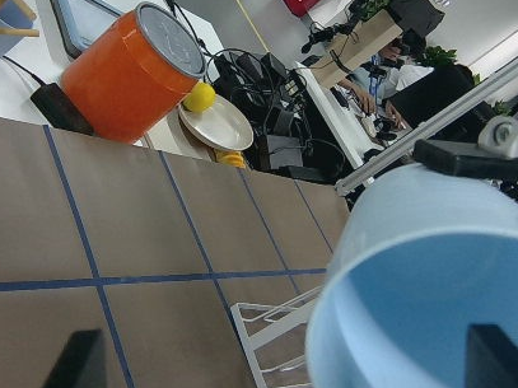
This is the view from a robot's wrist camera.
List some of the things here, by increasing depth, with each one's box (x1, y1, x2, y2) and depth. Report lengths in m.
1. black power adapter: [31, 83, 94, 135]; 0.929 m
2. orange canister: [61, 3, 205, 144]; 0.936 m
3. yellow ball: [182, 81, 215, 112]; 1.254 m
4. white plate: [178, 95, 253, 151]; 1.306 m
5. black power adapter: [256, 135, 303, 170]; 1.396 m
6. black power adapter: [271, 165, 331, 184]; 1.422 m
7. black power adapter: [265, 102, 295, 136]; 1.454 m
8. black power adapter: [235, 53, 265, 83]; 1.519 m
9. black power adapter: [261, 53, 289, 87]; 1.590 m

